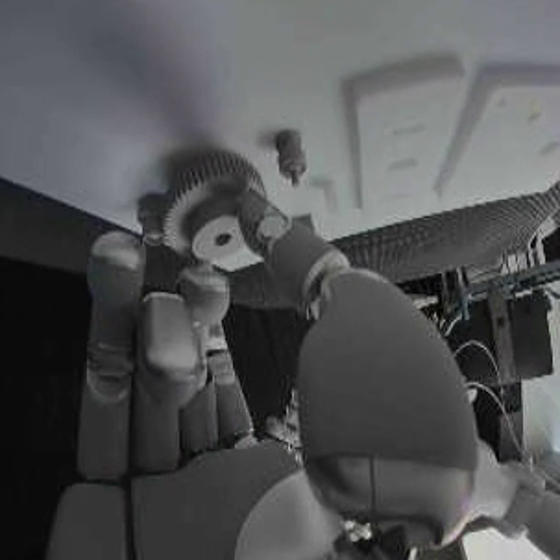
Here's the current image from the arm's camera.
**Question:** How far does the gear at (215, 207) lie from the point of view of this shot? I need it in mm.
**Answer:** 117 millimeters.

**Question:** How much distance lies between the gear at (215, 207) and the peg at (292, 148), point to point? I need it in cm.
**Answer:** Around 4 centimeters, point to point.

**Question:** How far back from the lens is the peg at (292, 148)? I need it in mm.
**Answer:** The depth is 112 millimeters.

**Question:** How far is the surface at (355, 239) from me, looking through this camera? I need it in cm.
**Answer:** About 28 centimeters.

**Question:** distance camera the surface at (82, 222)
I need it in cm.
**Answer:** Depth: 14 centimeters.

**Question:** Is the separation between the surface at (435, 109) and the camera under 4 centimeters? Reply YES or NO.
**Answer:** NO

